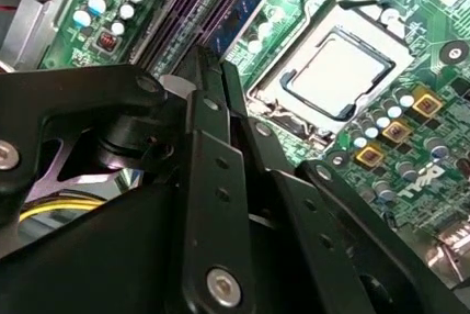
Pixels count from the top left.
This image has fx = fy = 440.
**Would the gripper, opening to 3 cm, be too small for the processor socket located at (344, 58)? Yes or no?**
Yes

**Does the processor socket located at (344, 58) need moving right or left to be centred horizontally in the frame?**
Left

